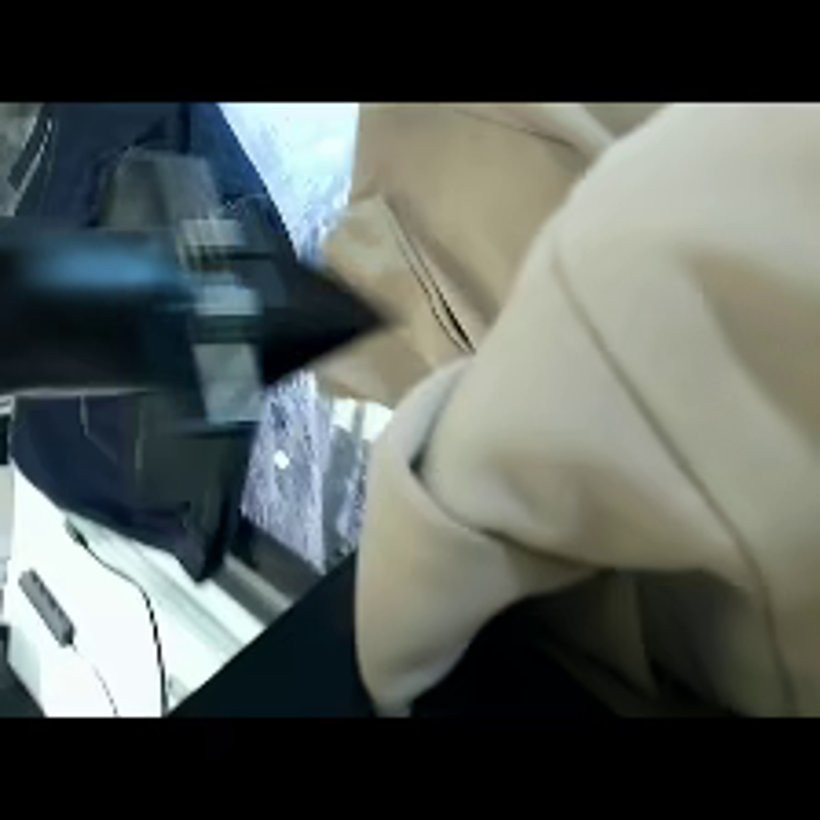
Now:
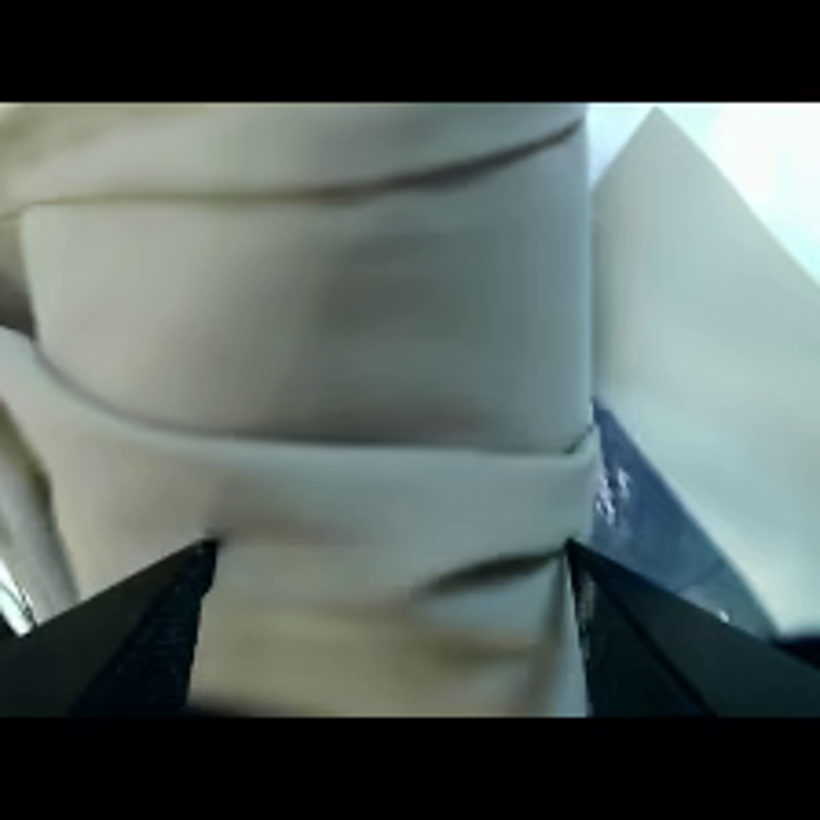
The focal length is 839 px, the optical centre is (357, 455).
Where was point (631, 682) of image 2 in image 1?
on the gripper
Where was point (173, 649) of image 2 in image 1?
on the gripper
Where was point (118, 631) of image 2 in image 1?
on the gripper
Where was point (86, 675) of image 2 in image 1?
on the gripper
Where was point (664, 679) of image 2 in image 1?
on the gripper
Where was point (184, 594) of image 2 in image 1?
on the gripper
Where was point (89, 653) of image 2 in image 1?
on the gripper
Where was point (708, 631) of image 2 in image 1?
on the gripper
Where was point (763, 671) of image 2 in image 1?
on the gripper
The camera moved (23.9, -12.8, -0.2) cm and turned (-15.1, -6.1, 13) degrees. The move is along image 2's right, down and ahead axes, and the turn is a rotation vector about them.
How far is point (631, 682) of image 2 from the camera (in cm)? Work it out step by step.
Same point in image 1: it moves with the camera, so can't triangulate
Depth ≈ 13.6 cm
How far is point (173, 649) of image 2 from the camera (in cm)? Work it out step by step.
Same point in image 1: it moves with the camera, so can't triangulate
Depth ≈ 14.6 cm
